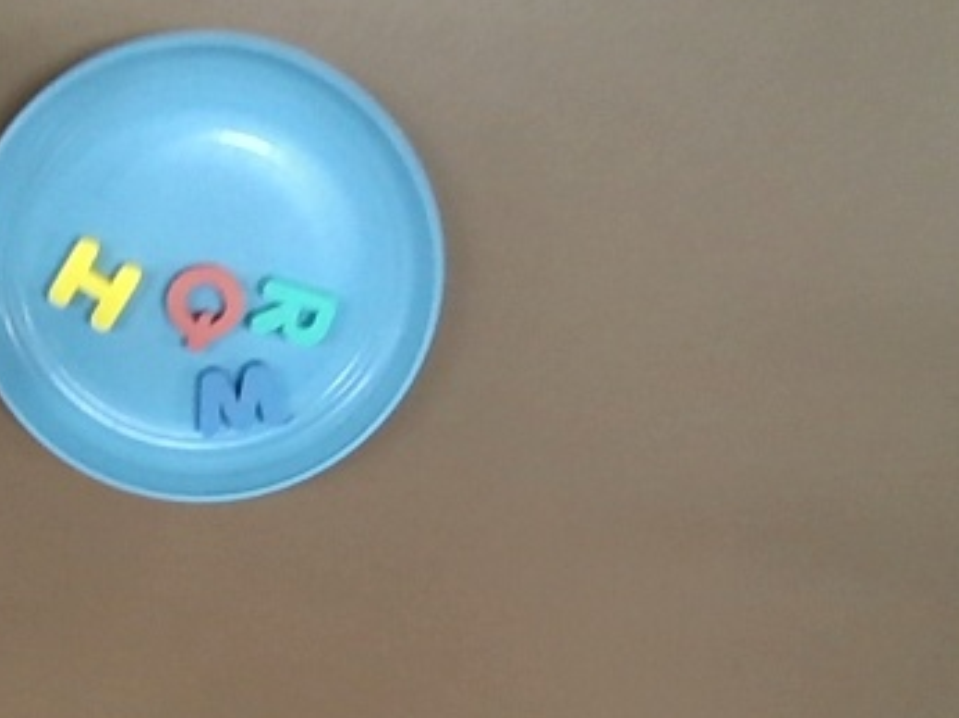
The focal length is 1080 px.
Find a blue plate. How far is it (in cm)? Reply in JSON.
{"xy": [203, 248], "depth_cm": 45.5}
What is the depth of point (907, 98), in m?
0.479
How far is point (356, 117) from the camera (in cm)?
43.3
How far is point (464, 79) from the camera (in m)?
0.446
